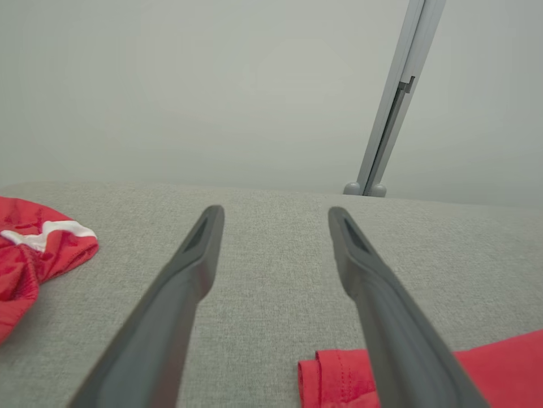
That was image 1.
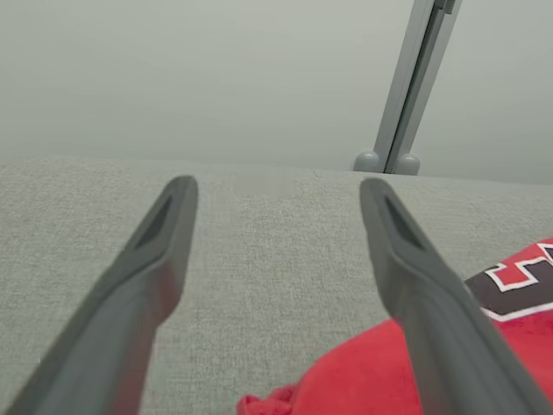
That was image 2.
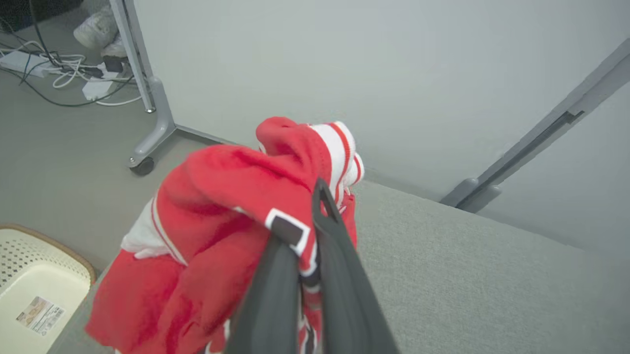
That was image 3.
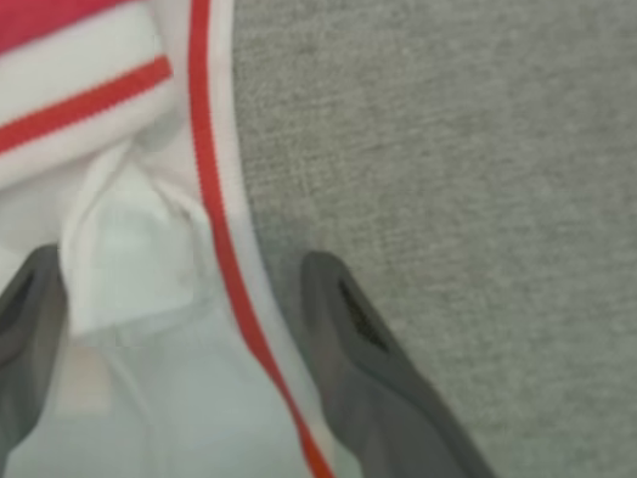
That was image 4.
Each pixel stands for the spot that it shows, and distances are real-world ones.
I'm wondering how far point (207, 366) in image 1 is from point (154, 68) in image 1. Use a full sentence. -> The straight-line distance between point (154, 68) in image 1 and point (207, 366) in image 1 is 562 millimetres.
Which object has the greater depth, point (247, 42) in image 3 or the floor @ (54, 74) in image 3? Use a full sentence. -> Out of point (247, 42) in image 3 and the floor @ (54, 74) in image 3, the one further from the camera is the floor @ (54, 74) in image 3.
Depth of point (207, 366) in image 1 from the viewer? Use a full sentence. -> The picture puts point (207, 366) in image 1 at a depth of 179 millimetres.
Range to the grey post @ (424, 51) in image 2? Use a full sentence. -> The camera's distance to the grey post @ (424, 51) in image 2 comes out to 615 millimetres.
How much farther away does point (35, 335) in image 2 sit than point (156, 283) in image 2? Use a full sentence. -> From the viewpoint, point (35, 335) in image 2 is farther than point (156, 283) in image 2 by approximately 134 millimetres.
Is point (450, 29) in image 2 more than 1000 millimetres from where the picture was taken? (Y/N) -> N
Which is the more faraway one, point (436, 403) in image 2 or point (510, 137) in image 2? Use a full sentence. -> Given point (436, 403) in image 2 and point (510, 137) in image 2, the farther one from the lens is point (510, 137) in image 2.
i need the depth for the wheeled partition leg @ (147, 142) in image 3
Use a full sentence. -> The estimated depth of the wheeled partition leg @ (147, 142) in image 3 from the camera is 775 millimetres.
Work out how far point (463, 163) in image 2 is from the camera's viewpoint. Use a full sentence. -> Looking through the camera, point (463, 163) in image 2 is about 725 millimetres away.
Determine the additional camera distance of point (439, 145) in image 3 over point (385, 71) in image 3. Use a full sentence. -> The camera's distance to point (439, 145) in image 3 is greater than its distance to point (385, 71) in image 3 by 94 millimetres.
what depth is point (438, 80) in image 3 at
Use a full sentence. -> Along the camera's viewing axis, point (438, 80) in image 3 is 512 millimetres out.
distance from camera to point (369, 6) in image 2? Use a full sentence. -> The estimated depth of point (369, 6) in image 2 from the camera is 560 millimetres.
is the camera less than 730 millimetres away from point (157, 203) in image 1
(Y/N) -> Y
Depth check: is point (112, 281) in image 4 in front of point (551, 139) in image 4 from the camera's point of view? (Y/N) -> Y
